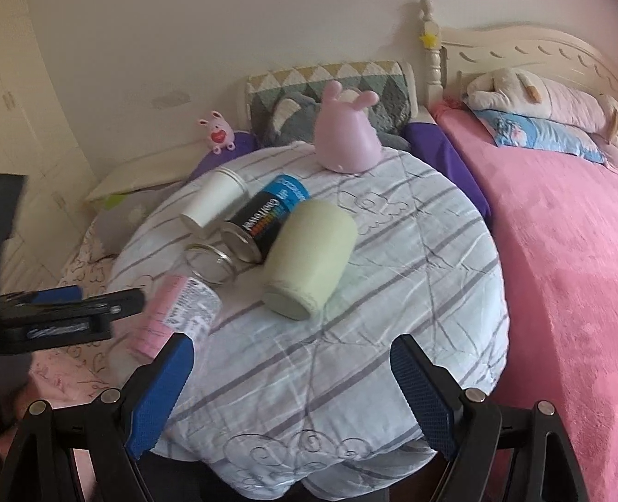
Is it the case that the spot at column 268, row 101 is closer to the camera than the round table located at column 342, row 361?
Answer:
nope
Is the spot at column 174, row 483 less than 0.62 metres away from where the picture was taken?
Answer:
yep
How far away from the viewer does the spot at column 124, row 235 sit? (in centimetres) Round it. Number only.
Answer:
106
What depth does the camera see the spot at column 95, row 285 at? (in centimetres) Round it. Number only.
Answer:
99
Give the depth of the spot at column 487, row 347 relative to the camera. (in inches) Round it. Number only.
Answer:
9
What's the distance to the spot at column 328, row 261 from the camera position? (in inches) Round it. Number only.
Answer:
10
